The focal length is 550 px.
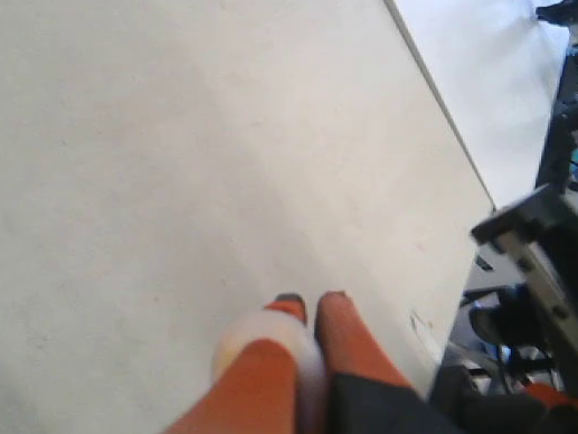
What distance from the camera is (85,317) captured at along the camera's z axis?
271 mm

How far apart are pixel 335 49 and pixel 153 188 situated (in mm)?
299

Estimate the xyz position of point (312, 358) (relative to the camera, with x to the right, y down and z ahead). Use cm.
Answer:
(0.4, 2.4, 9.6)

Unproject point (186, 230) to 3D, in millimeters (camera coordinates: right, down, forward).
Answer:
(-61, 8, 332)

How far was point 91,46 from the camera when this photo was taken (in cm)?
32.2

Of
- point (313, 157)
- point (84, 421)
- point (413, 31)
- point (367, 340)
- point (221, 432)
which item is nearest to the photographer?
point (221, 432)

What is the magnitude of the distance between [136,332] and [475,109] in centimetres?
67.7

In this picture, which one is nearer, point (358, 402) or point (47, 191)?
point (358, 402)

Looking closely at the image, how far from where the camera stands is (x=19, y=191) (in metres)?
0.266

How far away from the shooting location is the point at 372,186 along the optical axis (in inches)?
20.39

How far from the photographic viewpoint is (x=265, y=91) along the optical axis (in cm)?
43.5

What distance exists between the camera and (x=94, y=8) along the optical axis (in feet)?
1.094

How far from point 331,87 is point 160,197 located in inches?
9.86

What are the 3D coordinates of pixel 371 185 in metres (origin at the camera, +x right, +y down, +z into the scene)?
(0.078, -0.030, 0.517)

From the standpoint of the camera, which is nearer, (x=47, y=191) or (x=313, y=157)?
(x=47, y=191)

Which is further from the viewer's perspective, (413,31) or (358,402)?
(413,31)

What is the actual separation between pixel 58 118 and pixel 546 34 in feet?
4.910

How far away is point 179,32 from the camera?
381 millimetres

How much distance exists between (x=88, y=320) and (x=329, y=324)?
0.665 ft

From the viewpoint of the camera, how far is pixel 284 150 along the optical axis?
0.430 metres

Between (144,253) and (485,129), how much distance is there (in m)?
0.658

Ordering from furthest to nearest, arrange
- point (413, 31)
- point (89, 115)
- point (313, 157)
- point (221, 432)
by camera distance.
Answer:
point (413, 31), point (313, 157), point (89, 115), point (221, 432)

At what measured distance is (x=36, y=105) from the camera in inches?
11.24
